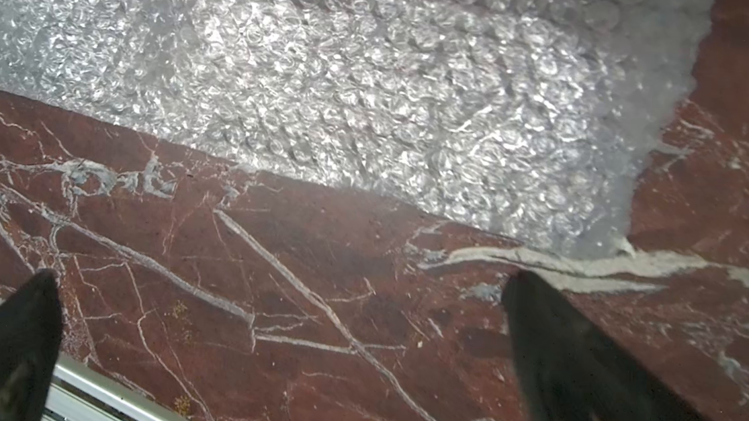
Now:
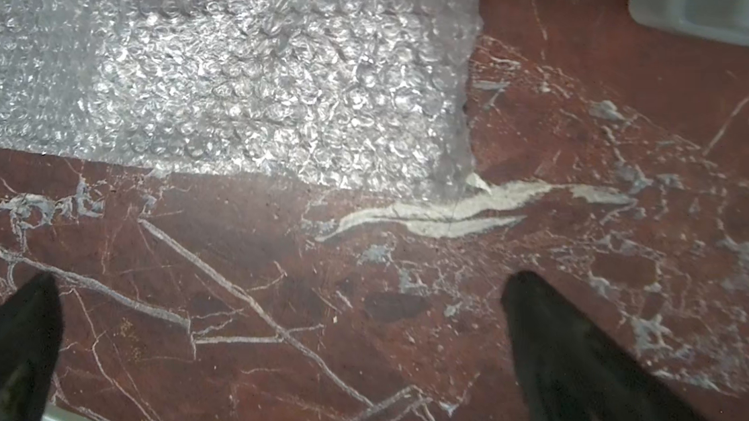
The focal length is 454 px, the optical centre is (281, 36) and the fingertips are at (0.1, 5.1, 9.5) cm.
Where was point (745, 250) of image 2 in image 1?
out of view
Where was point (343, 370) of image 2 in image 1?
[417, 391]
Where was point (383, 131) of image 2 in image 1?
[536, 178]
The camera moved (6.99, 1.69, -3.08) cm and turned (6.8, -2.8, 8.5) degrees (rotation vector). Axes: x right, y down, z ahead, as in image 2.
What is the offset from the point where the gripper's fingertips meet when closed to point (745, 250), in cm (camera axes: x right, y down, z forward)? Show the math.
In image 1: out of view, so can't triangulate
Estimated depth ≈ 16.7 cm
Right of the camera ≈ 17.2 cm
Down from the camera ≈ 7.4 cm
Offset = (right, down, depth) − fingertips = (17.2, 7.4, 16.7) − (0.1, 5.1, 9.5) = (17.1, 2.3, 7.2) cm
Between the fingers? no
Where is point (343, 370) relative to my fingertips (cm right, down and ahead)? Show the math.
In image 1: (417, 391)
Lens distortion: small
Corrected for the turn = (417, 391) rotated by (-6.8, 2.8, -8.5) degrees = (520, 466)
Disparity in x = 520 − 343 = 177 px
Pixels from centre = 520 − 281 = 239 px
Depth = (focal length × move right − pixels from centre × move ahead) ÷ disparity = (454 × 6.99 − 239 × (-3.08)) ÷ 177 = (3173.46 − (-736.12)) ÷ 177 = 3909.58 ÷ 177 = 22.1 cm
Right of the camera ≈ 3.0 cm
Down from the camera ≈ 15.2 cm
Offset = (right, down, depth) − fingertips = (3.0, 15.2, 22.1) − (0.1, 5.1, 9.5) = (2.9, 10.1, 12.6) cm
Between the fingers? no
